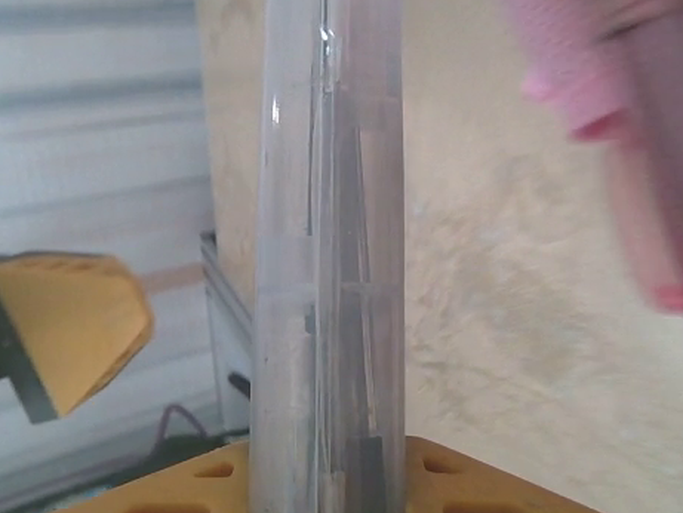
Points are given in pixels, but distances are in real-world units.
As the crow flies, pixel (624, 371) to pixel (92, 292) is 7 inches.
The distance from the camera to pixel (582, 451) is 8 inches.
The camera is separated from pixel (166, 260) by 25 inches.
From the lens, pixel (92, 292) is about 7 inches away.
